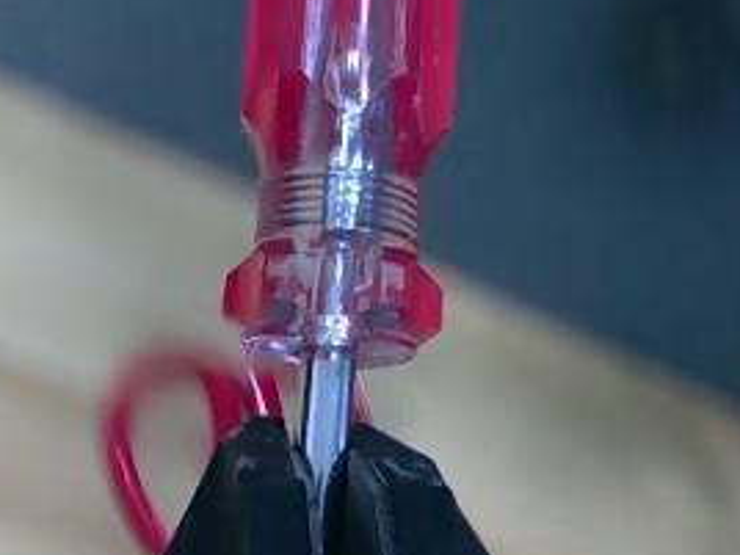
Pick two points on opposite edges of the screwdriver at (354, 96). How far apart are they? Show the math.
Physical span ≈ 2.3 cm
Edges: (244, 90), (453, 102)
Span in the image = √((453 - 244)² + (102 - 90)²) = 209 px
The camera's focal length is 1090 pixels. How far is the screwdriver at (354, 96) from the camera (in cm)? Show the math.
Distance from the camera = focal length · physical span / span in the image = 1090 · 2.3 / 209 = 12.0 cm
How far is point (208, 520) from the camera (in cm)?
10.1
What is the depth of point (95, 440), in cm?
30.2
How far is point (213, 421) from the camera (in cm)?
31.9
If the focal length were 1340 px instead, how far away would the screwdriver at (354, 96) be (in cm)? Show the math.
Distance from the camera = focal length · physical span / span in the image = 1340 · 2.3 / 209 = 14.7 cm
